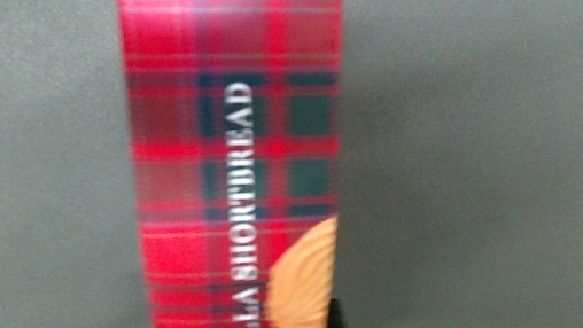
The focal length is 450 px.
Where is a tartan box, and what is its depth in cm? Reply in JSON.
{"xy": [232, 31], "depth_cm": 8.9}
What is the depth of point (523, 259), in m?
0.215
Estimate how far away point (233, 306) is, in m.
0.108
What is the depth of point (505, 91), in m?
0.191
